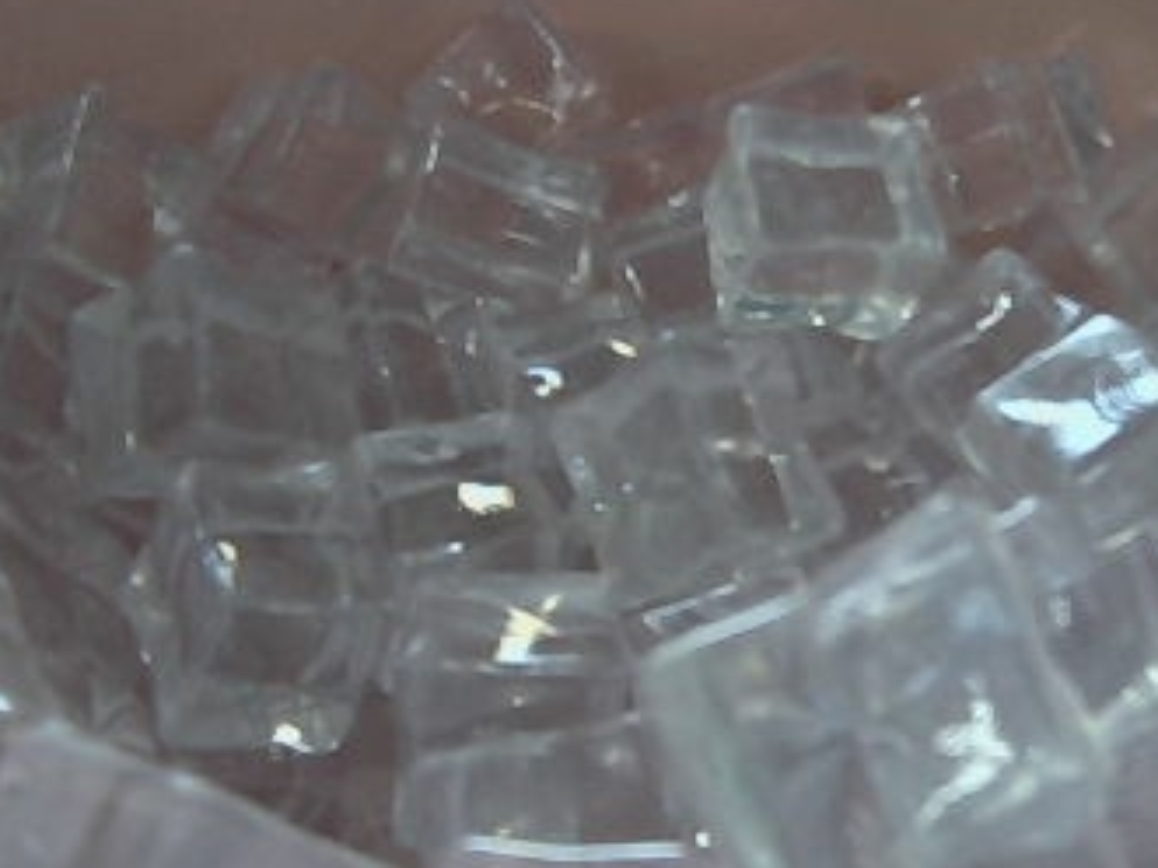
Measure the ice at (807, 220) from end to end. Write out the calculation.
Actual span ~ 3.1 cm
Edges: (704, 211), (941, 233)
Span in the image = sqrt((941 - 704)**2 + (233 - 211)**2) = 238 px
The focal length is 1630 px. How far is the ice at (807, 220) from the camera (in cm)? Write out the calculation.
Depth = focal length * actual span / span in the image = 1630 * 3.1 / 238 = 21.2 cm
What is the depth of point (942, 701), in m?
0.128
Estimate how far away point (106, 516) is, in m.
0.173
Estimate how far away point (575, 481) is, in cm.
18.4
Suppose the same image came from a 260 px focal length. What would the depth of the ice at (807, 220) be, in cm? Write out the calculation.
Depth = focal length * actual span / span in the image = 260 * 3.1 / 238 = 3.4 cm
